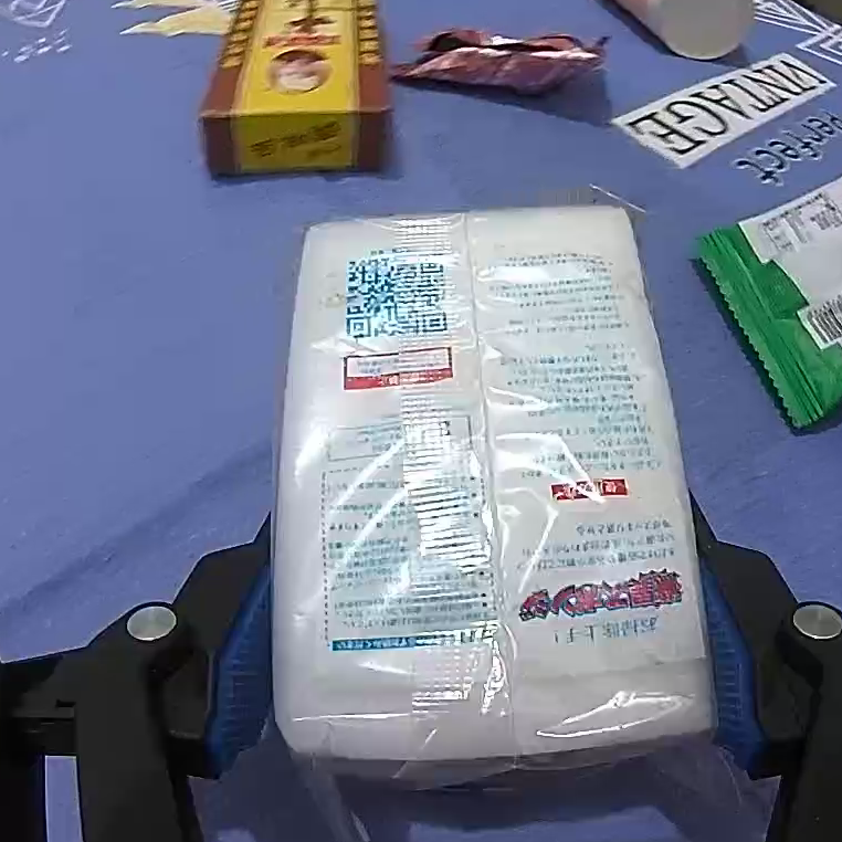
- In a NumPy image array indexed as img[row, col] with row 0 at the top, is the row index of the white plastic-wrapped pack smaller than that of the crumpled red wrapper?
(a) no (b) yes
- a
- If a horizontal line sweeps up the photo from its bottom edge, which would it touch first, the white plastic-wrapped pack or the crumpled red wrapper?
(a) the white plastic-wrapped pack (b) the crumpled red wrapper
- a
